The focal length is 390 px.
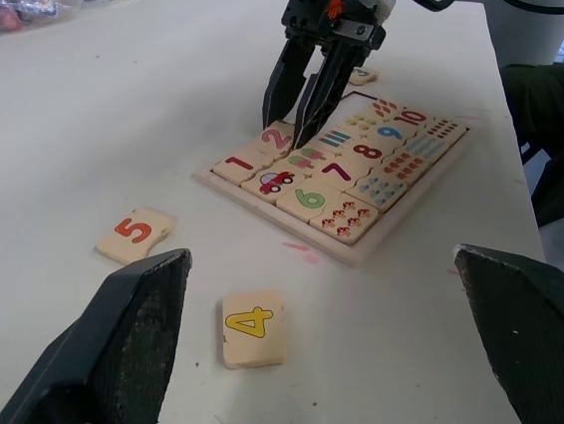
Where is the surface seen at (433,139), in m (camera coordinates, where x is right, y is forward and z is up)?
(0.122, 0.315, 0.059)

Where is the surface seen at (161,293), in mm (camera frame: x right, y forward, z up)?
(-25, 83, -17)

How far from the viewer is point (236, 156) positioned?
0.951 feet

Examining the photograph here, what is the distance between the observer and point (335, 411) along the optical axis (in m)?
0.149

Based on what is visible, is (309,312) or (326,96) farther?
(326,96)

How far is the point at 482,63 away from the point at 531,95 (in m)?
0.484

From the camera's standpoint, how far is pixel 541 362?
0.070m

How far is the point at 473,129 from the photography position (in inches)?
13.39

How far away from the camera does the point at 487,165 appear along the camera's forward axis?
0.298m

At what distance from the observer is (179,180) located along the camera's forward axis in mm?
274

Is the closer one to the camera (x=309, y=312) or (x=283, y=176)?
(x=309, y=312)

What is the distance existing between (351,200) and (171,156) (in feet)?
0.457

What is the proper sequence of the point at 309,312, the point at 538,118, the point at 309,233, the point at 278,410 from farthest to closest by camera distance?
the point at 538,118
the point at 309,233
the point at 309,312
the point at 278,410

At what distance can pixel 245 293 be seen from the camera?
0.190 metres

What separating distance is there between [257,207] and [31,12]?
52.0 cm

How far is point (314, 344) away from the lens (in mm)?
172

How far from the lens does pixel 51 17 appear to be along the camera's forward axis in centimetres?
56.8

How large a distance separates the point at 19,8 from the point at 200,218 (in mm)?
502

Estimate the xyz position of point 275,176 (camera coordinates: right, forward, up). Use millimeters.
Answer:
(-4, 272, 25)

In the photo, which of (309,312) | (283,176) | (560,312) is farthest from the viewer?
(283,176)

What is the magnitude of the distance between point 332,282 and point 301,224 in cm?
4.6

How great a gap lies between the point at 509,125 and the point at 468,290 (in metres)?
0.313

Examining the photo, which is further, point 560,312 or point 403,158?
point 403,158
